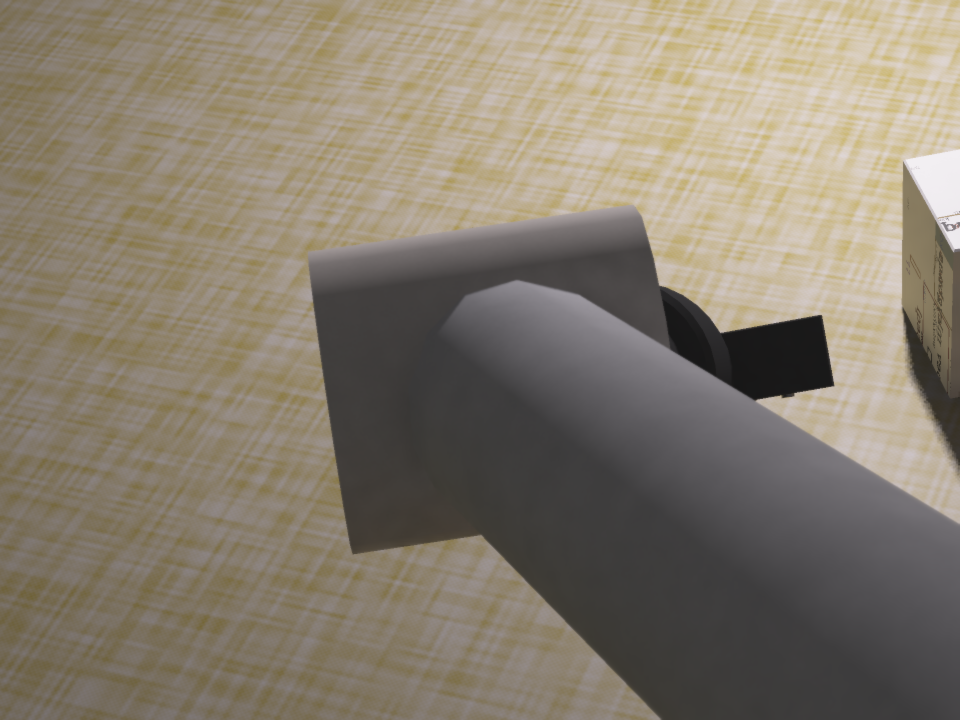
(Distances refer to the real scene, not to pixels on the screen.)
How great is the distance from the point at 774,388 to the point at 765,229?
1.055 feet

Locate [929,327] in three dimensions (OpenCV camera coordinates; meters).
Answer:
(0.183, -0.013, 1.124)

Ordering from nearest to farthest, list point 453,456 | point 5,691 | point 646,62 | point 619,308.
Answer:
point 453,456
point 619,308
point 5,691
point 646,62

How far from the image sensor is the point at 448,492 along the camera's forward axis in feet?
2.208

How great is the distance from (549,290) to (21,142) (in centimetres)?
67.4

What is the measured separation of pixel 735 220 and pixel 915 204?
0.127m

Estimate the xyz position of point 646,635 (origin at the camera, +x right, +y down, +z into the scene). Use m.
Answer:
(0.031, 0.050, 0.505)

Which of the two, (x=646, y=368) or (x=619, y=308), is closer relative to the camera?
(x=646, y=368)

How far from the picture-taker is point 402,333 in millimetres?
696

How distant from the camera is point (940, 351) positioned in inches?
43.85

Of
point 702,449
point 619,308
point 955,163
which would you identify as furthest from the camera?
point 955,163

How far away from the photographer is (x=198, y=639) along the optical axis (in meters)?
1.046

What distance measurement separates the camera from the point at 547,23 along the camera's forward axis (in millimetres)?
1357

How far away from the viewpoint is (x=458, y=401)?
2.136ft

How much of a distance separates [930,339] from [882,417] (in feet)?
0.138

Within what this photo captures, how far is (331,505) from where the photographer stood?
109.8cm

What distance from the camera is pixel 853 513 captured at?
18.61 inches

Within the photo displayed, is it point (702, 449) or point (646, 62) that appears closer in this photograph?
point (702, 449)

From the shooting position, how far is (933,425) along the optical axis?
1103mm

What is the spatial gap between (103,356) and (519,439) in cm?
60.8

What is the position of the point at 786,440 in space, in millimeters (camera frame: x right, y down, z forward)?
(59, 15, 527)

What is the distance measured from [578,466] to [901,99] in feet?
2.468
